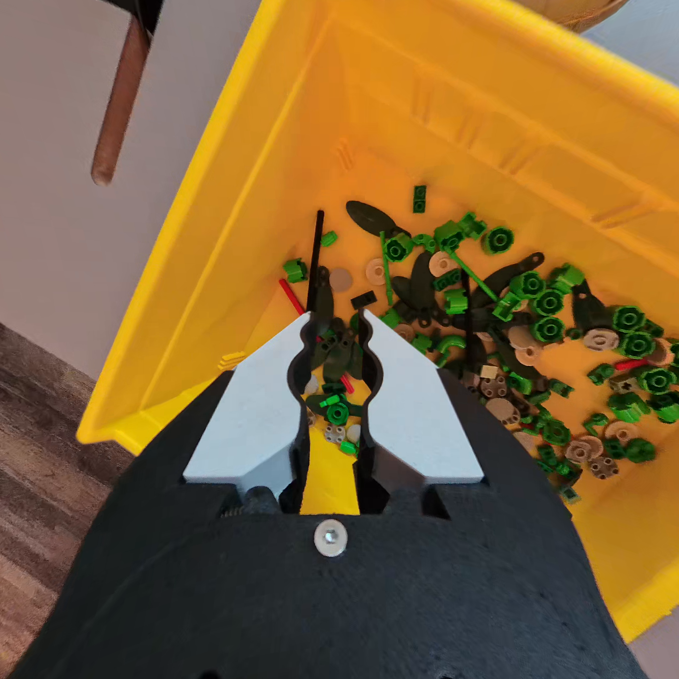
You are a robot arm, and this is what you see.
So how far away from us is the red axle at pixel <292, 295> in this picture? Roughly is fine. 201 mm.
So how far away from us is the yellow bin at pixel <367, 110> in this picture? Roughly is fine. 147 mm.
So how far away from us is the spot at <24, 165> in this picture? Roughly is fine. 231 mm.
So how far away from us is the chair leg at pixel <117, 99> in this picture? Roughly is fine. 209 mm.
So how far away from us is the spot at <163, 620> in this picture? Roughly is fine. 41 mm.
